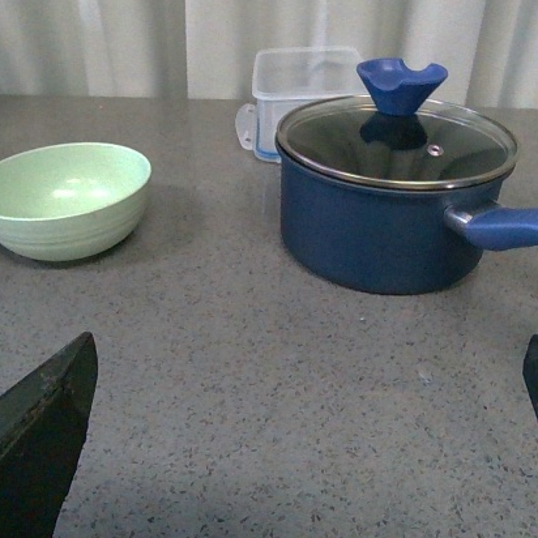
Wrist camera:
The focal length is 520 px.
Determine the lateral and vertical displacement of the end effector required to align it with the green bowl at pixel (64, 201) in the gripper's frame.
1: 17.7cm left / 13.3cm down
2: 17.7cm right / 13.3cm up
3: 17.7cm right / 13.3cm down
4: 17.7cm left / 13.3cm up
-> 1: 17.7cm left / 13.3cm down
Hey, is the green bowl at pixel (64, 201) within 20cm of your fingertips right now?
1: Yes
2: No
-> 2: No
